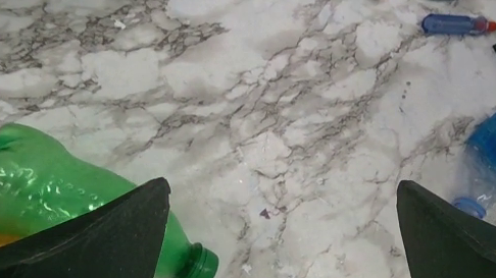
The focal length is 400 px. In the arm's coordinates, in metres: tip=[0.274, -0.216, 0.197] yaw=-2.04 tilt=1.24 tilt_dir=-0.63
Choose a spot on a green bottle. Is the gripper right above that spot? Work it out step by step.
Green bottle: pixel (30, 185)
Going straight down, the gripper lands at: (189, 234)
Gap right in the picture ≈ -0.100 m
Gap up in the picture ≈ 0.016 m
Picture right, in the arm's axes = (cos(yaw), sin(yaw)) = (cos(-2.04), sin(-2.04)) = (-0.452, -0.892)
Picture up, in the arm's axes = (-sin(yaw), cos(yaw)) = (0.892, -0.452)
Move = gap right × picture right + gap up × picture up = -0.100 × (-0.452, -0.892) + 0.016 × (0.892, -0.452) = (0.059, 0.082) m
New position = tip + move = (0.274, -0.216) + (0.059, 0.082) = (0.333, -0.134) m
Length of the move = √(0.059² + 0.082²) = 0.101 m
Lined up (within 0.02 m)? 0.101 ≥ 0.02, so no
